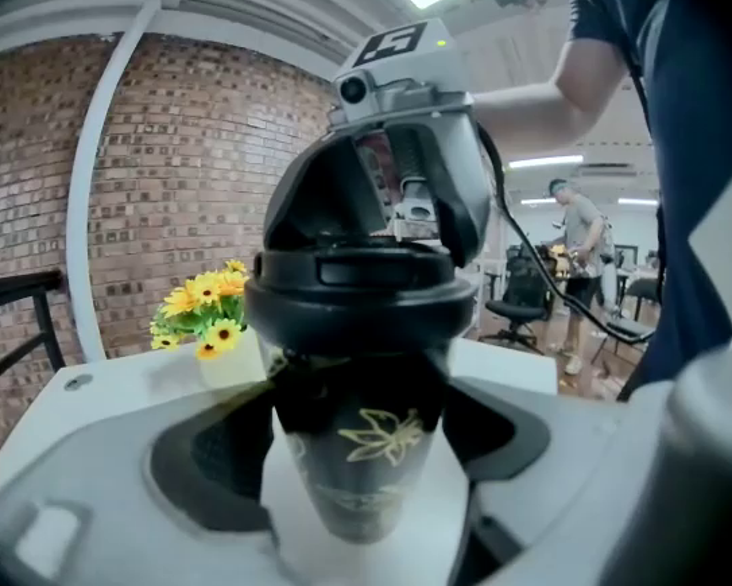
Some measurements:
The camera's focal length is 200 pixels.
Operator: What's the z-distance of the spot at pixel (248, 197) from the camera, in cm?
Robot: 92.4 centimeters.
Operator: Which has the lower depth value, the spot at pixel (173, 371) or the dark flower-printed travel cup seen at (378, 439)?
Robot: The dark flower-printed travel cup seen at (378, 439).
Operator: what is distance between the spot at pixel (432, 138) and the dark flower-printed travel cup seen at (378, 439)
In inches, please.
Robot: 6.1 inches.
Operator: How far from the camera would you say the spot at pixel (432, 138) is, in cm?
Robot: 8.3 centimeters.
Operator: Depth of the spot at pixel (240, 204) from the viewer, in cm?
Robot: 90.1 centimeters.
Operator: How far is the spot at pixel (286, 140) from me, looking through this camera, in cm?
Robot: 99.8 centimeters.
